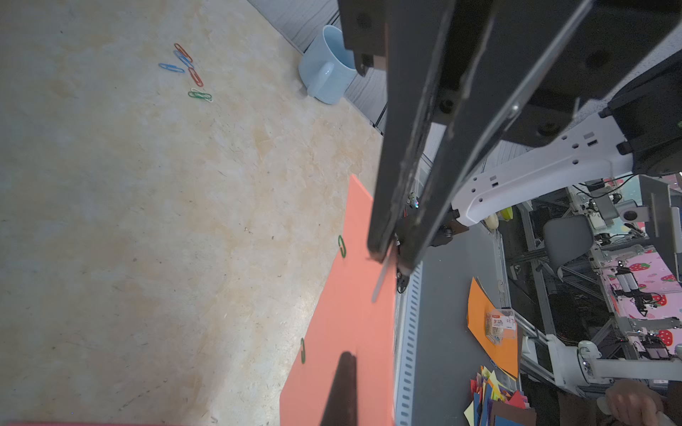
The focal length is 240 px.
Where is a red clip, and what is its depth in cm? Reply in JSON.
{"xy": [193, 71], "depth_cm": 33.7}
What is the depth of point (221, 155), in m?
0.325
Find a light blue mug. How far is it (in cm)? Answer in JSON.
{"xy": [328, 73], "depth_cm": 43.9}
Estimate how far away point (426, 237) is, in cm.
8.6
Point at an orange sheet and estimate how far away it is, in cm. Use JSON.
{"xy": [503, 352], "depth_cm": 62.0}
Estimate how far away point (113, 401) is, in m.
0.200
